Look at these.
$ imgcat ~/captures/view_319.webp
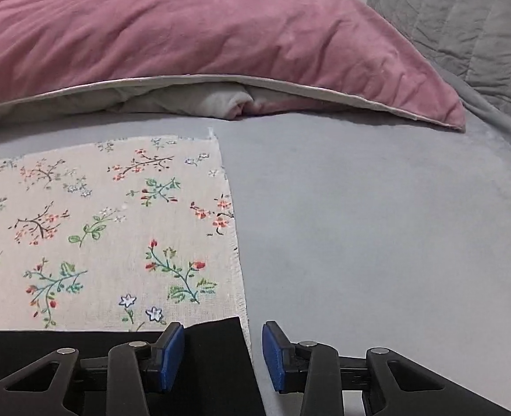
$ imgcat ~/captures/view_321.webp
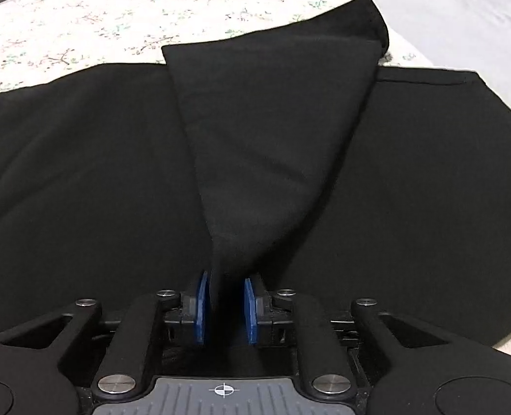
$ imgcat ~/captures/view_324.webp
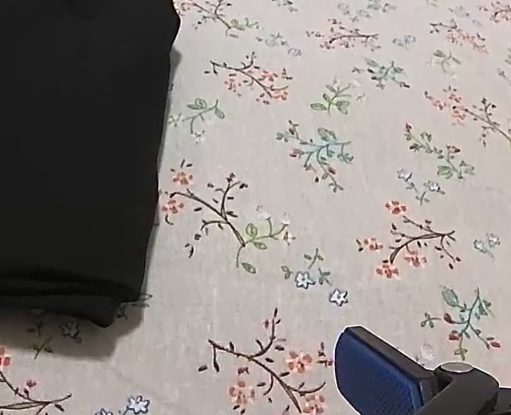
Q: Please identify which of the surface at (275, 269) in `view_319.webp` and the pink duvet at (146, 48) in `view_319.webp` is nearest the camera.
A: surface at (275, 269) in `view_319.webp`
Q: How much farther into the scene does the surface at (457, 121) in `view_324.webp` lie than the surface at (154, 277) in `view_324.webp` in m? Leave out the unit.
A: 0.120
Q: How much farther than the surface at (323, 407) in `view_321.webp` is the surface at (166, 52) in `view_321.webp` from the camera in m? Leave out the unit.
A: 0.200
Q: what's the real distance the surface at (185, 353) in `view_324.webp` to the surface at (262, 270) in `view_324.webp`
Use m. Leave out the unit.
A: 0.055
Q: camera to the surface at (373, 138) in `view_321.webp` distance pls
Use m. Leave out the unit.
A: 0.224
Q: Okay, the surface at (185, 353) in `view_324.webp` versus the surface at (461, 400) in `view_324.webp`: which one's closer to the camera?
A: surface at (461, 400) in `view_324.webp`
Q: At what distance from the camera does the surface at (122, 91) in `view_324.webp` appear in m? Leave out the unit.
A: 0.299
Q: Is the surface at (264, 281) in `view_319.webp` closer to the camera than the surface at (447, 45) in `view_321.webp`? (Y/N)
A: Y
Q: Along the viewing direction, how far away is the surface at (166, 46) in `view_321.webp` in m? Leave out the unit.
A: 0.257
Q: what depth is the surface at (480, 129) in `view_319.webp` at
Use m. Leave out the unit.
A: 0.446
